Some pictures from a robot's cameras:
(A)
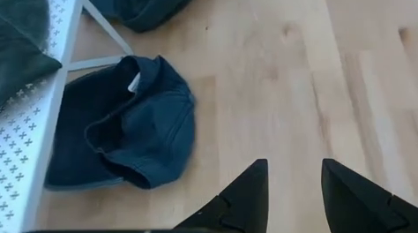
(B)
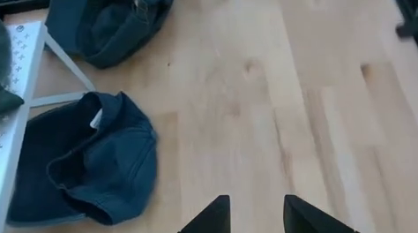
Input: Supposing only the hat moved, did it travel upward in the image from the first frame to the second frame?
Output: No
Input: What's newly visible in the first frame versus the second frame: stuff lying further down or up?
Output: Down
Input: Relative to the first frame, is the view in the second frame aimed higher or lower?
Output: Higher
